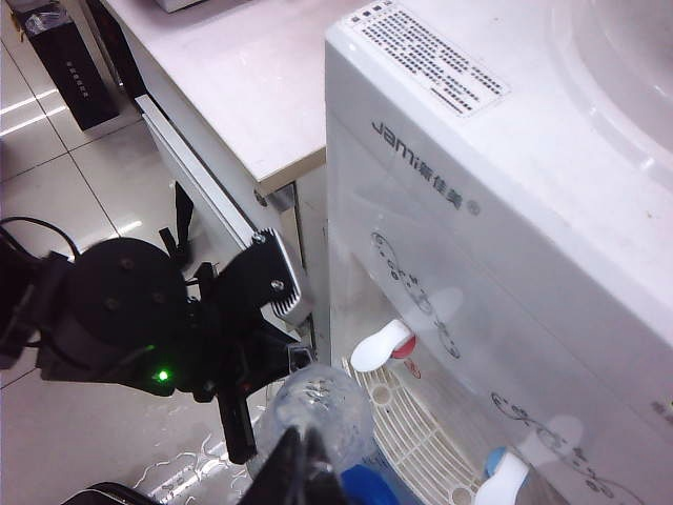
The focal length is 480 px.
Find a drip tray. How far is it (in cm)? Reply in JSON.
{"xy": [421, 442], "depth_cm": 48.3}
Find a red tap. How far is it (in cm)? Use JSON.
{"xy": [384, 346], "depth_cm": 31.2}
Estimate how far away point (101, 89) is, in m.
1.448
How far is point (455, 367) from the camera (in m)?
0.279
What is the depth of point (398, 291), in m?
0.295
